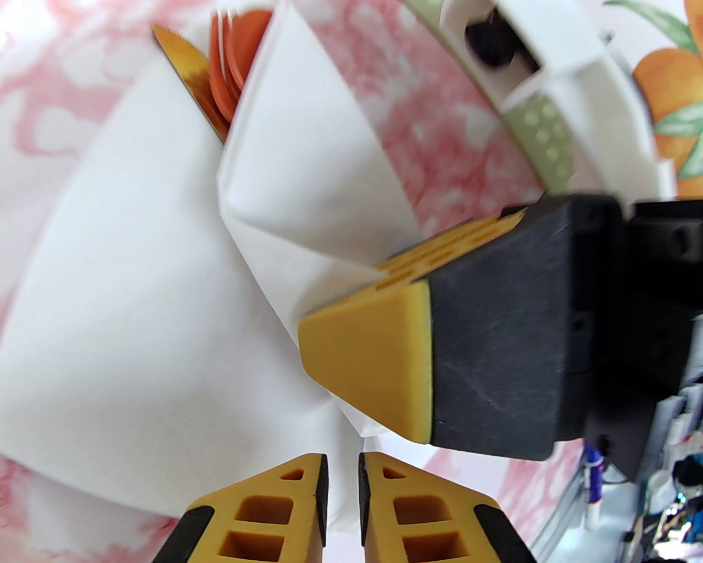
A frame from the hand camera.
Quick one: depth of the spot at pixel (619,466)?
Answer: Depth: 63 mm.
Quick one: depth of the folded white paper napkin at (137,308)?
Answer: Depth: 93 mm.
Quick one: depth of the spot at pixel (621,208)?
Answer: Depth: 70 mm.
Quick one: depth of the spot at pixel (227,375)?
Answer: Depth: 105 mm.
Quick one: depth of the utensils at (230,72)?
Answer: Depth: 113 mm.
